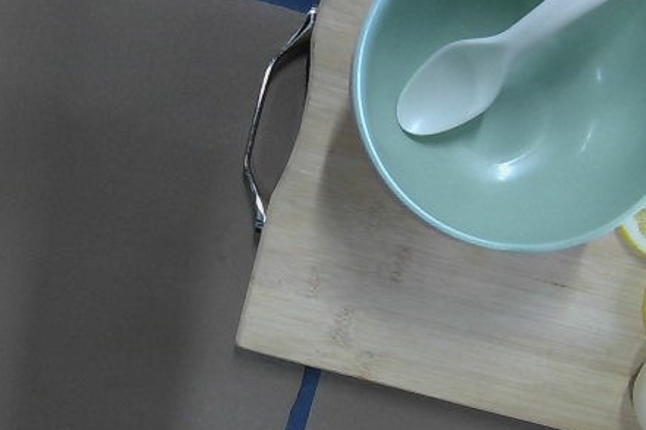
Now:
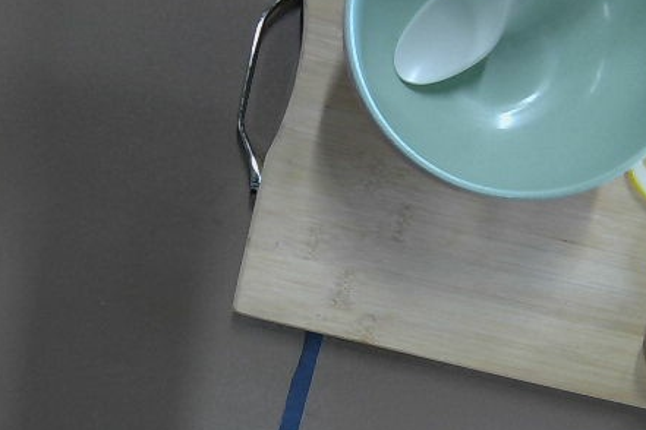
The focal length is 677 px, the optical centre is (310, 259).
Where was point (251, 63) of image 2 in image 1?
[258, 107]
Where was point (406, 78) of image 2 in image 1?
[407, 128]
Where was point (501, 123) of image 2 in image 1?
[497, 174]
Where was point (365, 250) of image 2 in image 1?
[364, 289]
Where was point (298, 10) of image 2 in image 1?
[304, 58]
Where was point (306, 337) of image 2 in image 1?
[305, 371]
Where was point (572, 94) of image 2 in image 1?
[564, 148]
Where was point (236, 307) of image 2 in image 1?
[238, 342]
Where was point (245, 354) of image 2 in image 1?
[245, 387]
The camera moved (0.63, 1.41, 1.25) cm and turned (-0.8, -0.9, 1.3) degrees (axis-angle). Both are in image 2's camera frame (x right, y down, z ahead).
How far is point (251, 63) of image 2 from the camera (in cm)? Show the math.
Match in image 1: (258, 107)
Lens distortion: small
With the camera's turn undone = (258, 107) rotated by (0.8, 0.9, -1.3) degrees = (265, 98)
Disparity in y = 98 - 63 = 35 px
Pixels from centre = 98 - 259 = -161 px
Depth = (focal length · move down - pixels from centre · move ahead) / disparity = (677 · 1.41 - (-161) · 1.25) / 35 = (954.57 - (-201.25)) / 35 = 1155.82 / 35 = 33.0 cm
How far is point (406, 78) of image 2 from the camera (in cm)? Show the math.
Match in image 1: (407, 128)
Lens distortion: small
With the camera's turn undone = (407, 128) rotated by (0.8, 0.9, -1.3) degrees = (415, 116)
Disparity in y = 116 - 78 = 38 px
Pixels from centre = 116 - 259 = -143 px
Depth = (focal length · move down - pixels from centre · move ahead) / disparity = (677 · 1.41 - (-143) · 1.25) / 38 = (954.57 - (-178.75)) / 38 = 1133.32 / 38 = 29.8 cm
